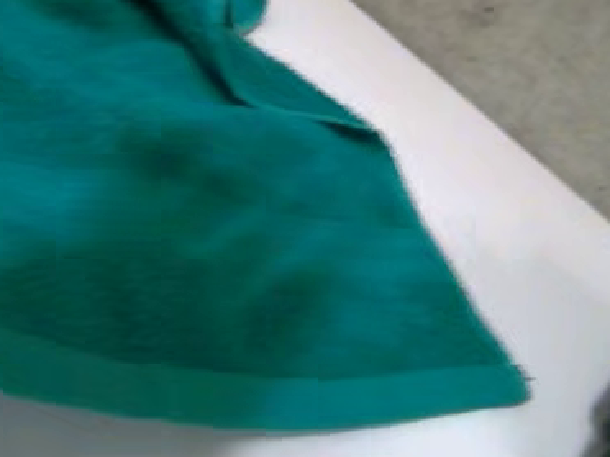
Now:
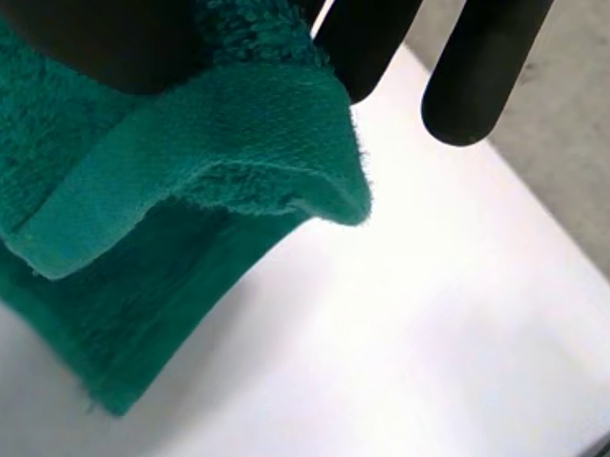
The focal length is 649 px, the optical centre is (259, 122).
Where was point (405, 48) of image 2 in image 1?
[360, 11]
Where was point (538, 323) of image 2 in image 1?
[544, 258]
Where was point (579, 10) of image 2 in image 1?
out of view
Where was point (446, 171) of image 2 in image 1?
[424, 122]
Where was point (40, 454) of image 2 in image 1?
out of view
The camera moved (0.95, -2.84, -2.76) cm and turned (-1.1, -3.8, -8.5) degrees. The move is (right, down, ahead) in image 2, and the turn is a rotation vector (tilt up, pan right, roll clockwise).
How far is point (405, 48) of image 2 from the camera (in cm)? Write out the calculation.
In image 1: (360, 11)
Lens distortion: small
Corrected for the turn = (360, 11) rotated by (1.1, 3.8, 8.5) degrees = (421, 16)
Disparity in y = 16 - 48 = -32 px
Pixels from centre = 16 - 122 = -106 px
Depth = (focal length × move down - pixels from centre × move ahead) / disparity = (649 × (-2.84) - (-106) × (-2.76)) / (-32) = (-1843.16 - 292.56) / (-32) = -2135.72 / (-32) = 66.7 cm
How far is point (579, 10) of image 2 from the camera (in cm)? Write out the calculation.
In image 1: out of view, so can't triangulate
Depth ≈ 58.2 cm
